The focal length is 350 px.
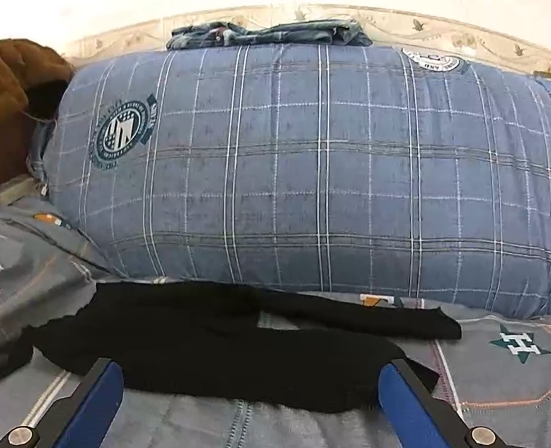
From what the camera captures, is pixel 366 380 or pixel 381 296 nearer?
pixel 366 380

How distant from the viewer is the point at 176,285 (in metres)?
0.503

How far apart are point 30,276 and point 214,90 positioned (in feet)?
1.505

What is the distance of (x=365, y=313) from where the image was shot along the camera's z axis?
1.560 feet

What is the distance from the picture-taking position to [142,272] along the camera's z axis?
62.1cm

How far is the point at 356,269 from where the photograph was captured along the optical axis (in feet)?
1.838

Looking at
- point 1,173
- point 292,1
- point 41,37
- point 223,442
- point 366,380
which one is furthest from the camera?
point 41,37

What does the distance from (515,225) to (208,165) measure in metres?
0.558

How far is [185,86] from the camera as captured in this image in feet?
1.995

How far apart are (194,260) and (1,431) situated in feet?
1.390

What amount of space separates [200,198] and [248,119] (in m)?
0.162

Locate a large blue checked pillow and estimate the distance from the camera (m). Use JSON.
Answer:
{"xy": [328, 185], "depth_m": 0.564}

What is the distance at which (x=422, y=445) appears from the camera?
74 mm

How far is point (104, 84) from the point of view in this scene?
2.102 feet

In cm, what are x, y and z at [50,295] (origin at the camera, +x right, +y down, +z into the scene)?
(-36.5, 10.8, 46.9)

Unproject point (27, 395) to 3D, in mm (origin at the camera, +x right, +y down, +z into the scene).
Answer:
(-290, 194, 291)

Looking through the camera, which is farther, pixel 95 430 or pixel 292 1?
pixel 292 1

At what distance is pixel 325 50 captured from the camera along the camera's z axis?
1.951ft
